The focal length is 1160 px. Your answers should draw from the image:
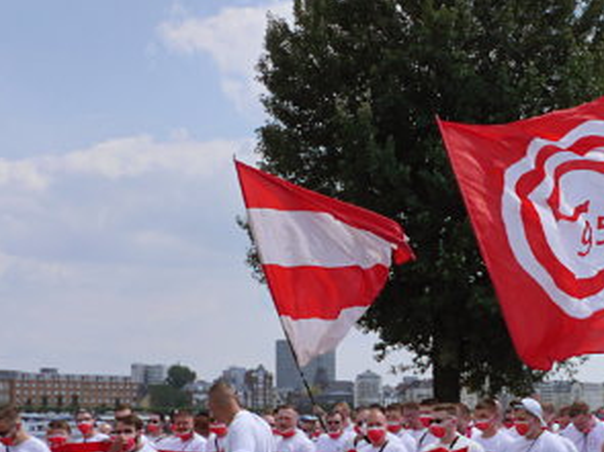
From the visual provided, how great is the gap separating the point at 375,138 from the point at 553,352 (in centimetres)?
1719

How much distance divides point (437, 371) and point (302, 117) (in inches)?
276

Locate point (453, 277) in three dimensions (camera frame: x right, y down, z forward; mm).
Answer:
(3396, 1138, 25989)

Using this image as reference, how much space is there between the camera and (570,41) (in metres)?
27.2

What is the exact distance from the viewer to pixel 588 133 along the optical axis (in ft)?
34.7

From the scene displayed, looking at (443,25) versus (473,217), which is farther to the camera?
(443,25)

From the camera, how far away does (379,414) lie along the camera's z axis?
41.9ft

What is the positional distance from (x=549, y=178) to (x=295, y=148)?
18.2 metres

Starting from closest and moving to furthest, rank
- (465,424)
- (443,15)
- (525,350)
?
(525,350) → (465,424) → (443,15)

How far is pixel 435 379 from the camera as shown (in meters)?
28.7

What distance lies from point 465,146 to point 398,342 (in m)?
18.2

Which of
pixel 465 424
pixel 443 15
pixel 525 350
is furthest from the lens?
pixel 443 15

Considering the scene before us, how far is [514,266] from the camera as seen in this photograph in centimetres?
985

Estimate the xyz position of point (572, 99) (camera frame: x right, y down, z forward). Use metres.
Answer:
(6.12, -2.91, 26.12)

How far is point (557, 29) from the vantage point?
27.6 metres

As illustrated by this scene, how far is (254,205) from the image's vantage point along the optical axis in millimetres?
12316

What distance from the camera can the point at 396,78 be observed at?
26682 millimetres

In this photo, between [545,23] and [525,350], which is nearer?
[525,350]

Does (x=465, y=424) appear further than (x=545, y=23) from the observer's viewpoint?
No

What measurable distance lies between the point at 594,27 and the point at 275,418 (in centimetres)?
1759

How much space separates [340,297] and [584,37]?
1780 centimetres

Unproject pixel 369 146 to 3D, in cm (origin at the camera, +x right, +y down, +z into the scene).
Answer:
(150, -176, 2585)

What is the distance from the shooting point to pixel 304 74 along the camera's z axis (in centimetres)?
2823
